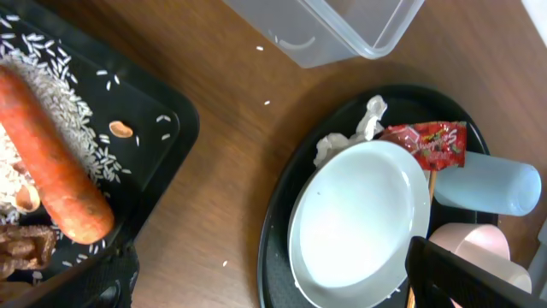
Question: What is the forward (approach-axis) distance from the jaw tips to the shallow black tray at <419, 105>? Use millimetres.
Answer: 258 millimeters

Question: sideways offset the red wrapper at <433, 140> vs gripper
Use millimetres.
Answer: Right 188 millimeters

Question: How far in front of the tool tip does the carrot at <74, 204> sit along the approach axis, ignoring sideways offset? Use millimetres.
Answer: 75 millimeters

